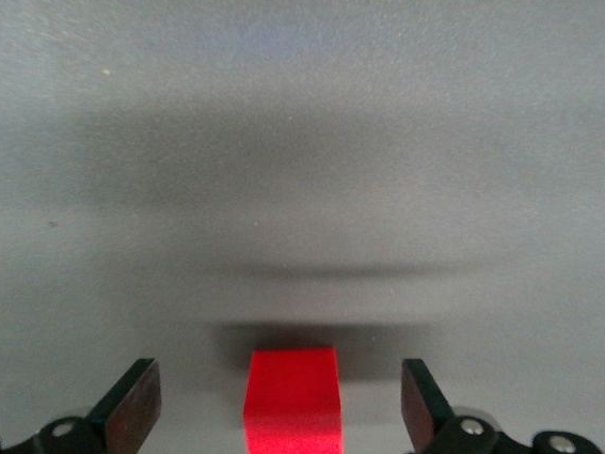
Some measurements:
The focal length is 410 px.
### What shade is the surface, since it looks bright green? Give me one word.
Grey

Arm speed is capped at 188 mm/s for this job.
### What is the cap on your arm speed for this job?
188 mm/s

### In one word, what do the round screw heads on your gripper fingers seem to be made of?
Metal

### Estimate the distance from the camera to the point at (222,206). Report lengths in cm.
14.7

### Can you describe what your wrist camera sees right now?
I see a bright red block at the bottom centre of the view, between the two dark fingers of my gripper. The surface around it is plain grey with soft, dark shadows across it. Nothing else is sitting on the surface.

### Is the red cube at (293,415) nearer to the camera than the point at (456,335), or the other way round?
red cube at (293,415)

